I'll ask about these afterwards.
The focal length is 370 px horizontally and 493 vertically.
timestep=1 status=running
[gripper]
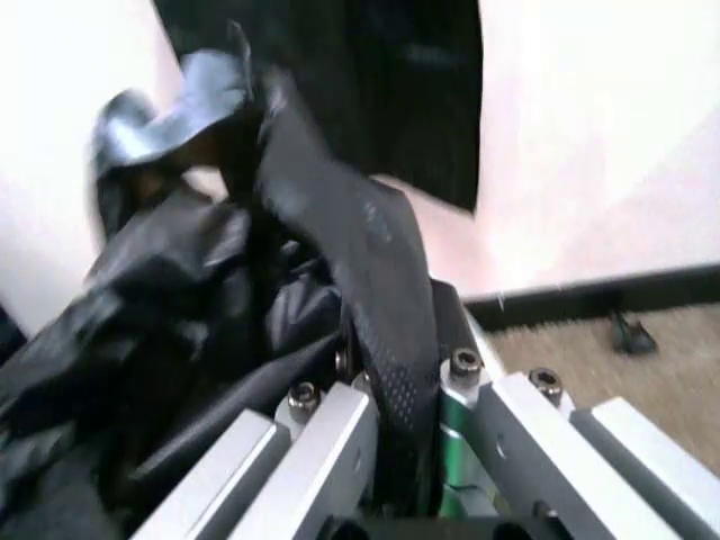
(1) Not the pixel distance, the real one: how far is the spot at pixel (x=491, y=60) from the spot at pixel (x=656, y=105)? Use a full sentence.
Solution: The direct distance between the spot at pixel (x=491, y=60) and the spot at pixel (x=656, y=105) works out to 17.5 cm.
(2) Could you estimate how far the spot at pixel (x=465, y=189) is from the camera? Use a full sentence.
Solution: From the viewpoint of this photo, the spot at pixel (x=465, y=189) is 35.6 cm away.
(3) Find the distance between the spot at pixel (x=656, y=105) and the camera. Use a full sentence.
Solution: The scene depth at the spot at pixel (x=656, y=105) is 36.8 cm.
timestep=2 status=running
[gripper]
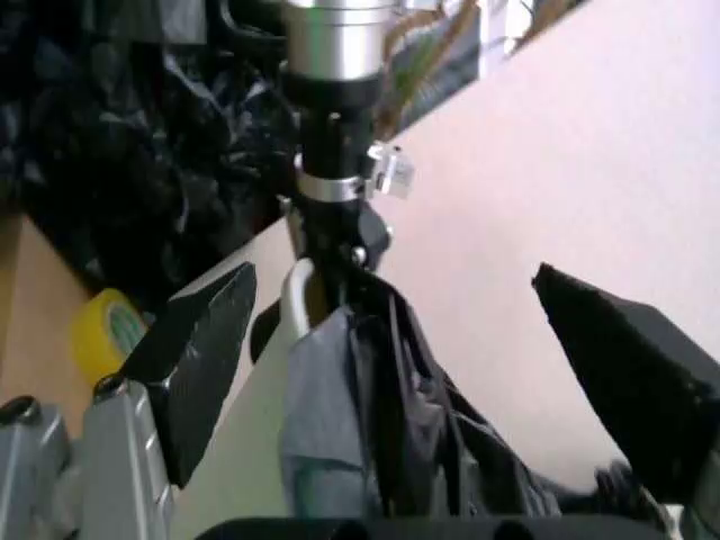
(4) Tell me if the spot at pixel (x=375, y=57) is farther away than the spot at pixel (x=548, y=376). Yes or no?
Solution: No.
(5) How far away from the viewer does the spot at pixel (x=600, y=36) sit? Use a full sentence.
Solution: In camera coordinates, the spot at pixel (x=600, y=36) has a depth of 68.2 cm.
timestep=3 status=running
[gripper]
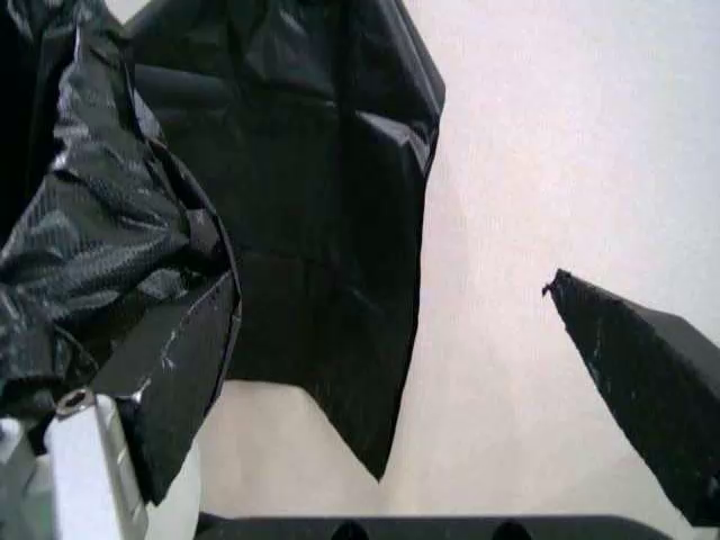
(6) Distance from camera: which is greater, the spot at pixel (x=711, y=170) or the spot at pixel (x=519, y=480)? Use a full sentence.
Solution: Of the spot at pixel (x=711, y=170) and the spot at pixel (x=519, y=480), the camera is farther from the spot at pixel (x=519, y=480).
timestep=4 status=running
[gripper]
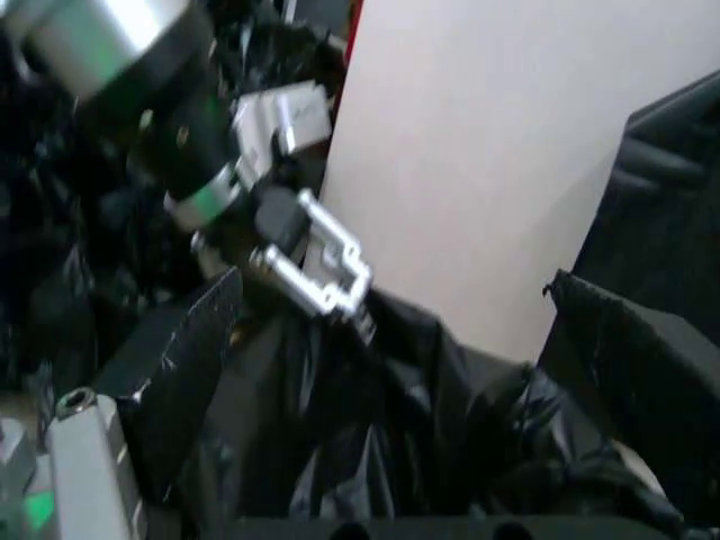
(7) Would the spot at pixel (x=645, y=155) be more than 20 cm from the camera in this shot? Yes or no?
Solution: Yes.
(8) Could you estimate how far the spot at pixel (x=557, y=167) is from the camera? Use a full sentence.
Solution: In camera coordinates, the spot at pixel (x=557, y=167) has a depth of 46.1 cm.
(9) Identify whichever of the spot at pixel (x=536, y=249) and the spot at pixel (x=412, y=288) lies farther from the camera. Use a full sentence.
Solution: In this photo, of the spot at pixel (x=536, y=249) and the spot at pixel (x=412, y=288), the more distant one is the spot at pixel (x=412, y=288).
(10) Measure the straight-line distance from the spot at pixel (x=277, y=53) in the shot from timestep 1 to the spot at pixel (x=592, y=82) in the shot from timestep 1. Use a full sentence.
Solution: The straight-line distance between the spot at pixel (x=277, y=53) in the shot from timestep 1 and the spot at pixel (x=592, y=82) in the shot from timestep 1 is 31.3 cm.
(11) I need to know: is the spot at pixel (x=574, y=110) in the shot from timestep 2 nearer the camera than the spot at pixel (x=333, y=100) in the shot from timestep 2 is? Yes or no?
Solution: No.
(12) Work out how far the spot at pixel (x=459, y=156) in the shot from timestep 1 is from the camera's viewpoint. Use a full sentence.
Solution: The z-distance from the camera to the spot at pixel (x=459, y=156) in the shot from timestep 1 is 34.2 cm.
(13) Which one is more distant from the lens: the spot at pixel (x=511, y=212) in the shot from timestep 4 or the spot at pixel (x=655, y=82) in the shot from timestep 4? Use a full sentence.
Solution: Of the pair the spot at pixel (x=511, y=212) in the shot from timestep 4 and the spot at pixel (x=655, y=82) in the shot from timestep 4, the one farther out is the spot at pixel (x=511, y=212) in the shot from timestep 4.
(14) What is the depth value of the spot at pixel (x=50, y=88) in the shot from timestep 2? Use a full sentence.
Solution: In camera coordinates, the spot at pixel (x=50, y=88) in the shot from timestep 2 has a depth of 51.5 cm.
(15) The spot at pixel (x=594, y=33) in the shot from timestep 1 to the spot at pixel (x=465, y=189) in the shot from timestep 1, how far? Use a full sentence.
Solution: The estimated distance from the spot at pixel (x=465, y=189) in the shot from timestep 1 to the spot at pixel (x=594, y=33) in the shot from timestep 1 is 16.4 cm.
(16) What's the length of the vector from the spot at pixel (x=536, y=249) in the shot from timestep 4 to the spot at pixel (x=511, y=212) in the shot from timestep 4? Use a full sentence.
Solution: The spot at pixel (x=511, y=212) in the shot from timestep 4 lies at a distance from the spot at pixel (x=536, y=249) in the shot from timestep 4 of about 5.0 cm.
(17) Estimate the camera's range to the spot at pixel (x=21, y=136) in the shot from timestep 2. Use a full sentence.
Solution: Measured from the camera, the spot at pixel (x=21, y=136) in the shot from timestep 2 is 50.3 cm away.
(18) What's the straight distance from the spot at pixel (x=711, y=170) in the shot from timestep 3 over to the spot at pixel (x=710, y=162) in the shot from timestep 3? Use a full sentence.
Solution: In the real scene, the spot at pixel (x=711, y=170) in the shot from timestep 3 and the spot at pixel (x=710, y=162) in the shot from timestep 3 are separated by 0.5 cm, point to point.
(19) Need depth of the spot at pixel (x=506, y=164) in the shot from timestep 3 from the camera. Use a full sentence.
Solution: The scene depth at the spot at pixel (x=506, y=164) in the shot from timestep 3 is 32.9 cm.
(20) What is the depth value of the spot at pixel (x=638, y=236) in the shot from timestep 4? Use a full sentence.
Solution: The range from the camera to the spot at pixel (x=638, y=236) in the shot from timestep 4 is 35.5 cm.
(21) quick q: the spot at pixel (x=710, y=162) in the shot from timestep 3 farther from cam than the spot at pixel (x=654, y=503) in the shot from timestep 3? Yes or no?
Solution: No.
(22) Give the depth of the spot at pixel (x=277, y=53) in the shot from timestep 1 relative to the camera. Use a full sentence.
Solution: From the look of it, the spot at pixel (x=277, y=53) in the shot from timestep 1 is 33.9 cm from the camera.
